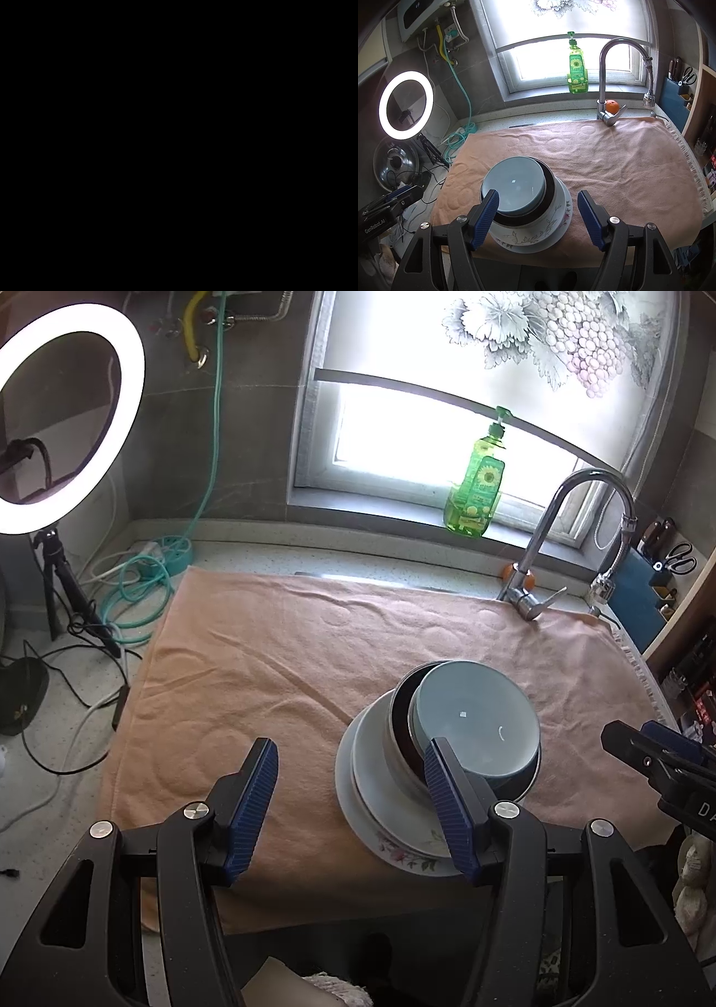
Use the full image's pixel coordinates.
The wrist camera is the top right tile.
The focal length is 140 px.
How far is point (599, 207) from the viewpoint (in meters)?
0.08

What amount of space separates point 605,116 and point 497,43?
576mm

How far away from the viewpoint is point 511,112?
67.8 centimetres

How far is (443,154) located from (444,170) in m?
0.14

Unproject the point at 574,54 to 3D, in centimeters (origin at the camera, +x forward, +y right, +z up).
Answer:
(41.9, 14.3, 39.1)

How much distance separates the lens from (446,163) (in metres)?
0.51

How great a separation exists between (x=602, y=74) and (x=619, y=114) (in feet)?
0.48

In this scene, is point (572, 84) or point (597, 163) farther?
point (572, 84)

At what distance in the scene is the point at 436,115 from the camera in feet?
1.91

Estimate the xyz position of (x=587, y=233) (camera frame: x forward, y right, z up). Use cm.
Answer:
(23.9, 10.2, -15.9)

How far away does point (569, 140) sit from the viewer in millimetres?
431

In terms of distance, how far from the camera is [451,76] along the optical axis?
1.752ft

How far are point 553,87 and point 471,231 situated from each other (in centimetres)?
71.8

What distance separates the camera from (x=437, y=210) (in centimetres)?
34.0

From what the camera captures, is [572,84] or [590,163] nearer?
[590,163]

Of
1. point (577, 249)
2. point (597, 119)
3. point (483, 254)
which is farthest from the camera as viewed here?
point (597, 119)

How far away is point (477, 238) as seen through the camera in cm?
6.6

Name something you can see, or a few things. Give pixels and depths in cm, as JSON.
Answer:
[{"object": "faucet", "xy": [603, 85], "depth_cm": 38.0}, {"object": "stacked bowls", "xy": [514, 185], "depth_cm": 22.5}]
